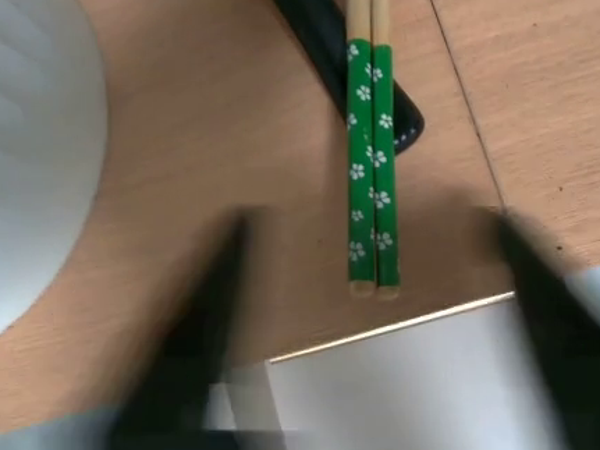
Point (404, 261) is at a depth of 14.9 centimetres.
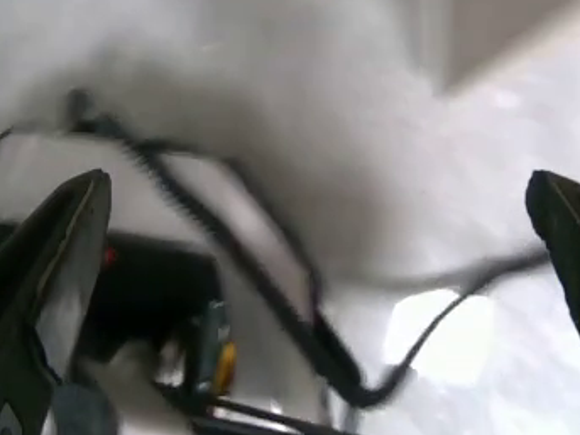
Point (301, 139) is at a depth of 79.7 centimetres.
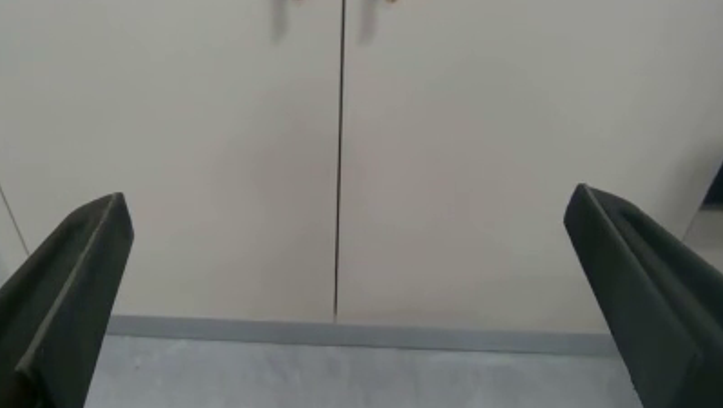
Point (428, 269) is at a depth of 75.8 centimetres.
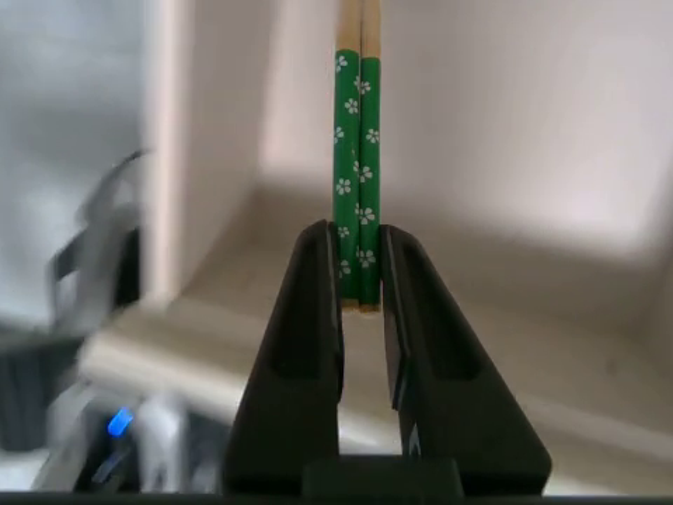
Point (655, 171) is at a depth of 34.4 centimetres.
